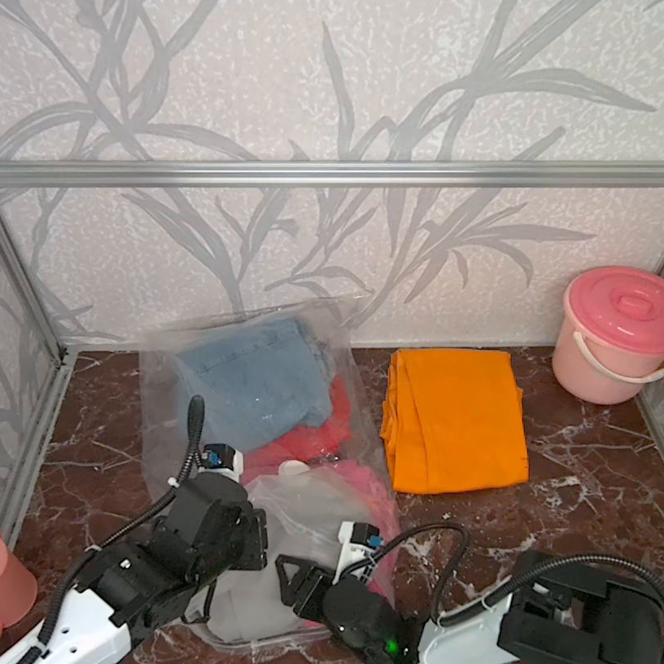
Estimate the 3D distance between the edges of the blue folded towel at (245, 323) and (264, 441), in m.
0.243
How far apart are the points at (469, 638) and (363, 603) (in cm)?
13.8
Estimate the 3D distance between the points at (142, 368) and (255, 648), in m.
0.586
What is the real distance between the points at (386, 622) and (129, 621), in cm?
30.3
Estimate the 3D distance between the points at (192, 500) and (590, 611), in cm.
37.0
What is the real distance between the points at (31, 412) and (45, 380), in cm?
8.3
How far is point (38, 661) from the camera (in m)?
0.468
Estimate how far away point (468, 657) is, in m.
0.602
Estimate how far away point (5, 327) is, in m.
1.097
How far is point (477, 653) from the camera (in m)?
0.586
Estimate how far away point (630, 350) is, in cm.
98.4
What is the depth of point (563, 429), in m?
1.103
